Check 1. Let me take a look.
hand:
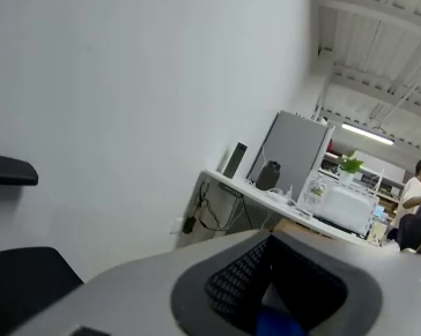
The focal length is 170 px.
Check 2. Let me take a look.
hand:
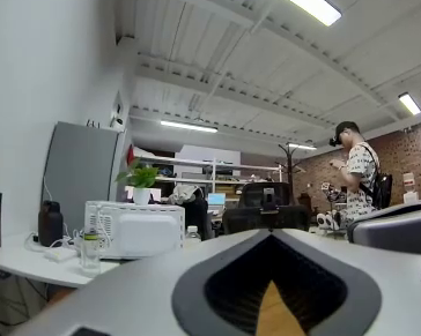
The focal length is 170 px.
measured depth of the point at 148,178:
93.5 centimetres
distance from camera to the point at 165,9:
145.3 centimetres
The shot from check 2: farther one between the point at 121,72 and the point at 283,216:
the point at 121,72
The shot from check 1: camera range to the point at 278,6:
72.3 centimetres
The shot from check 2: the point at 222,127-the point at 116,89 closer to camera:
the point at 116,89
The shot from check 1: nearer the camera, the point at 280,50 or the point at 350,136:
the point at 280,50
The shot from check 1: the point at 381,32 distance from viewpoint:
93.1 centimetres
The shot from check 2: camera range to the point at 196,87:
262.4 centimetres
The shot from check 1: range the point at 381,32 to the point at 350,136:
260.7 centimetres
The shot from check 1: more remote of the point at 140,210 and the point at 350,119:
the point at 350,119
